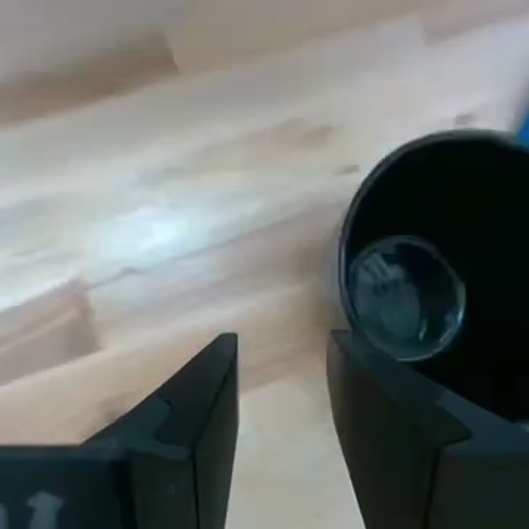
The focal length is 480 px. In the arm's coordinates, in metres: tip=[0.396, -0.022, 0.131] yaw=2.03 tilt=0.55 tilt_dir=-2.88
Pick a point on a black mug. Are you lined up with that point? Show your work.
Black mug: at (484, 279)
Spot straight below the gripper: (226, 356)
Gap right in the picture ~ 0.122 m
Gap up in the picture ~ 0.035 m
Picture right, in the arm's axes = (cos(yaw), sin(yaw)) = (cos(2.03), sin(2.03)) = (-0.443, 0.896)
Picture up, in the arm's axes = (-sin(yaw), cos(yaw)) = (-0.896, -0.443)
Move = gap right * picture right + gap up * picture up = 0.122 * (-0.443, 0.896) + 0.035 * (-0.896, -0.443) = (-0.085, 0.094) m
Goal = tip + move = (0.396, -0.022) + (-0.085, 0.094) = (0.311, 0.072) m
Length of the move = sqrt((-0.085)**2 + 0.094**2) = 0.127 m
Lined up (within 0.02 m)? 0.127 >= 0.02, so no
